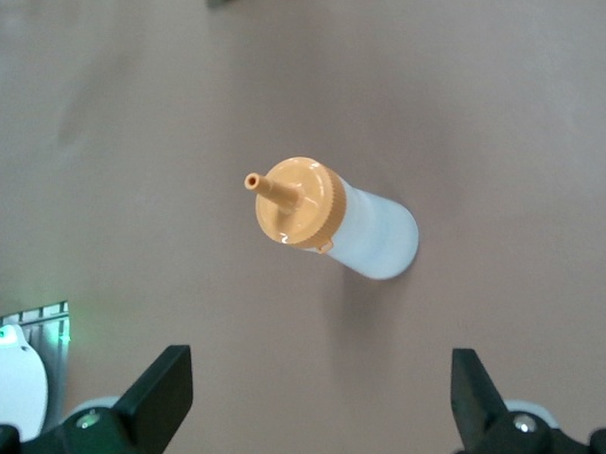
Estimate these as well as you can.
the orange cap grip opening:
5.3 cm
